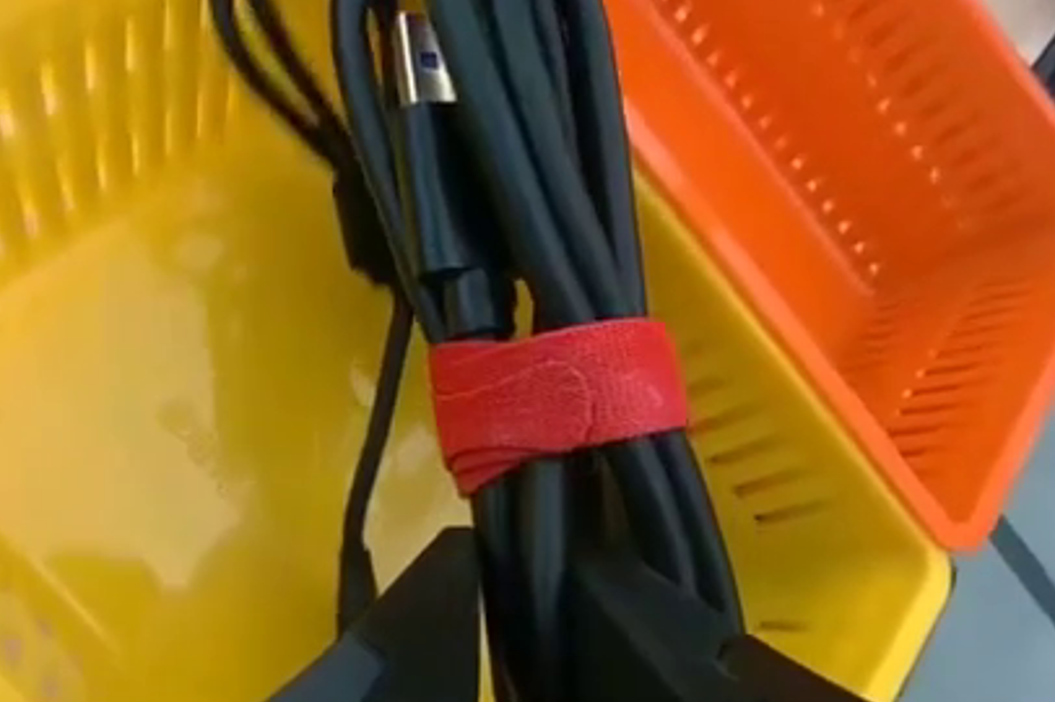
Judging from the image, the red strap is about 2.8 cm long.
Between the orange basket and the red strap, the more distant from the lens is the orange basket.
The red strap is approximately 1.3 cm in width.
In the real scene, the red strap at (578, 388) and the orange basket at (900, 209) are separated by 16.9 cm, point to point.
